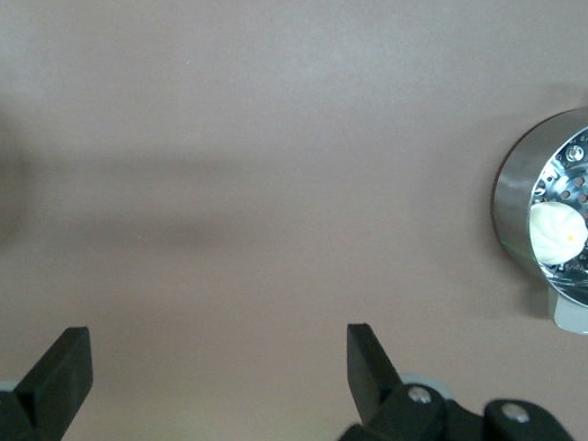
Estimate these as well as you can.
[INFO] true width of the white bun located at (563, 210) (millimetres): 68
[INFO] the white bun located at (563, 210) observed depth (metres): 0.535
